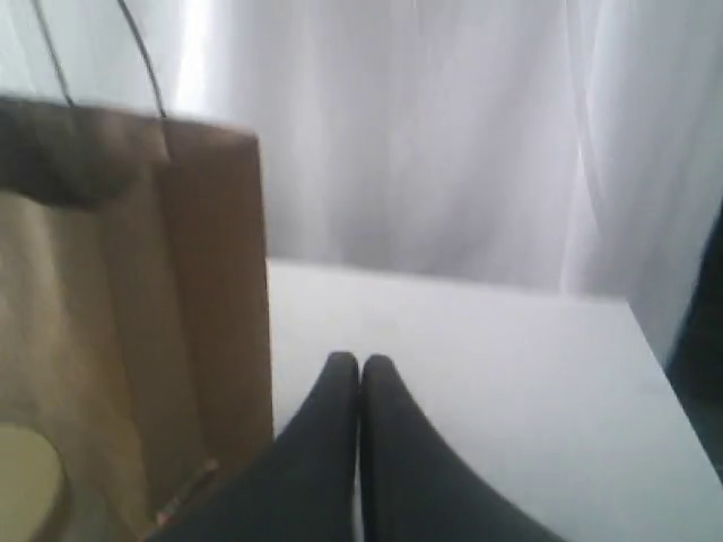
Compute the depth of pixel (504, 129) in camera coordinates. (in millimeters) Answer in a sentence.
Measured from the camera, pixel (504, 129) is 696 mm away.
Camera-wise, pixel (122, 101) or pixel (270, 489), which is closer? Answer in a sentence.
Comparing pixel (122, 101) and pixel (270, 489), the smaller distance from the camera belongs to pixel (270, 489).
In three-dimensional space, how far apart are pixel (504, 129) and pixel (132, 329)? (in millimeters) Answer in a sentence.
In the real scene, pixel (504, 129) and pixel (132, 329) are separated by 537 mm, point to point.
